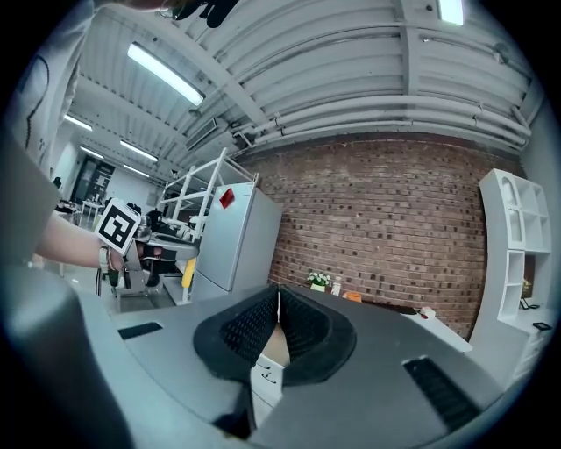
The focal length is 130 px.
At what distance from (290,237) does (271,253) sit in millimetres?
269

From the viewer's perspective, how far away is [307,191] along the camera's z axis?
144.1 centimetres

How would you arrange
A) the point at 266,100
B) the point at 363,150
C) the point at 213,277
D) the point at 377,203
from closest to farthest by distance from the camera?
the point at 213,277, the point at 377,203, the point at 363,150, the point at 266,100

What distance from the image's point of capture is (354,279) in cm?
99.3

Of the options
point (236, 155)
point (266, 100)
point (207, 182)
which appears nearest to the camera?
point (266, 100)

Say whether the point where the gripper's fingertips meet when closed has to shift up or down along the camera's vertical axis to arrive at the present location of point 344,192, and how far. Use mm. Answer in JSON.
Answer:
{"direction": "up", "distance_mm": 347}

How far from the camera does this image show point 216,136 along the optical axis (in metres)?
1.927

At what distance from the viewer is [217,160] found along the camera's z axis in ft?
4.371

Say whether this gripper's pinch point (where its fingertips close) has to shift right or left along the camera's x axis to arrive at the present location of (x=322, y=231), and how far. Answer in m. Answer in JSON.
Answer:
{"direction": "right", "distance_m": 0.408}

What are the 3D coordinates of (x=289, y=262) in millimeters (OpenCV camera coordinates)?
(93, 418, 1333)

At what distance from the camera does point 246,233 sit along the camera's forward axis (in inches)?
38.88

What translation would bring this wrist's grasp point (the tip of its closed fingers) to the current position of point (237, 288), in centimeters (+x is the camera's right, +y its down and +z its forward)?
(-32.6, 46.3, 84.2)

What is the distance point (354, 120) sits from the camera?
1113mm

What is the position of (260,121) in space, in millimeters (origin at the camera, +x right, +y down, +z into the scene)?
(-293, -1487, 1677)

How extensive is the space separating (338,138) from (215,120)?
5.939 ft

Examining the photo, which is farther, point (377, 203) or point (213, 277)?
point (377, 203)

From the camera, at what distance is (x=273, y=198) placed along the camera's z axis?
1666 millimetres

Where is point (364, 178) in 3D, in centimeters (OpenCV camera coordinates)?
(82.5, -43.1, 115.2)

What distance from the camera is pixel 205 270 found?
3.365 ft

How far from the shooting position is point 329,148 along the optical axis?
56.58 inches

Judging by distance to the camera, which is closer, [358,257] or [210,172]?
[358,257]

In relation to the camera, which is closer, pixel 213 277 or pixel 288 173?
pixel 213 277

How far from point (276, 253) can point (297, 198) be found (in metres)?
0.653

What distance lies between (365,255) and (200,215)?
156.1 centimetres

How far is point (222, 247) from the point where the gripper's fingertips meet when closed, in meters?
0.996

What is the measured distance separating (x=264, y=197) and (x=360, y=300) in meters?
1.147

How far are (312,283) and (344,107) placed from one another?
1.718 m
